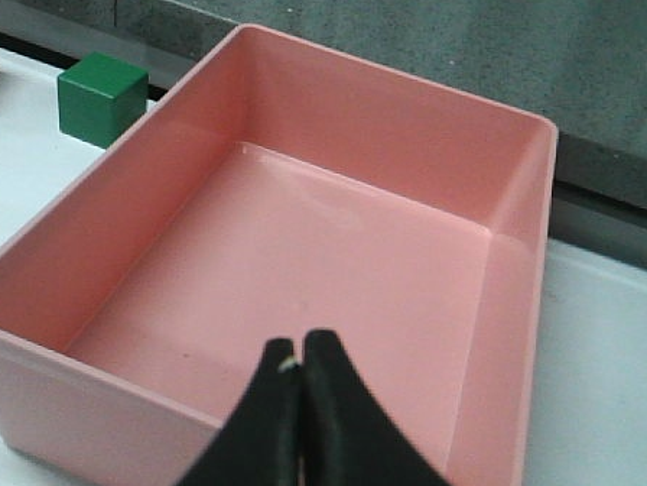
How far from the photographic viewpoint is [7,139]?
522 millimetres

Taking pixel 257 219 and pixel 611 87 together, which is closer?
pixel 257 219

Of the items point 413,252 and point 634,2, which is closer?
point 413,252

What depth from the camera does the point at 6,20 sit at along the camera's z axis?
58.6 centimetres

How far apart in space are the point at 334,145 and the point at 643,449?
28.8 cm

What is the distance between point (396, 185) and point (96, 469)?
313 millimetres

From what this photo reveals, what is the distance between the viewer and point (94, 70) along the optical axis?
0.524m

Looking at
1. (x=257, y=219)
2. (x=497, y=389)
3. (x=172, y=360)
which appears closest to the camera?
(x=497, y=389)

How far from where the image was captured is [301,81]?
20.62 inches

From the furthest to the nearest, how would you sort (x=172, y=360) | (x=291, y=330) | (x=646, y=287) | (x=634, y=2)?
1. (x=634, y=2)
2. (x=646, y=287)
3. (x=291, y=330)
4. (x=172, y=360)

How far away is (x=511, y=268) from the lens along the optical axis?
44.2 centimetres

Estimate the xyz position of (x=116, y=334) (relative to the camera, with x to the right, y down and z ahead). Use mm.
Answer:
(-119, 52, 410)

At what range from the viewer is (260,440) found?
3.25 inches

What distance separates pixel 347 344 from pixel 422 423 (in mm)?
63

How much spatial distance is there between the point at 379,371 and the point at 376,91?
20.2 centimetres

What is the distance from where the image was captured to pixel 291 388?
0.095 metres

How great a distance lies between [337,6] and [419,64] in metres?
0.099

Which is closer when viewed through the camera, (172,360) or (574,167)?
(172,360)

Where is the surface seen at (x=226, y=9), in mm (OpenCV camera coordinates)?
(-75, -180, 537)

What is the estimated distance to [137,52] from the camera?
0.566 meters

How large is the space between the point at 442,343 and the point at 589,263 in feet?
0.550

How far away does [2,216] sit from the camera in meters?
0.466

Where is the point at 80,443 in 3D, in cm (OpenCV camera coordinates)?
(-10.9, 8.9, 32.3)
